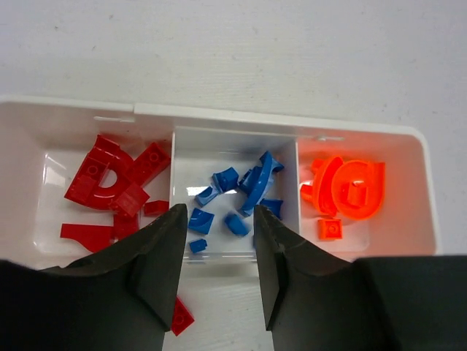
- Under 8 inches from my fingertips to the loose red brick seen at <179, 315>?
- yes
- How far are the fingers' ends from the white tray seen at <219, 116>? (Unit: inches)
- 2.4 inches
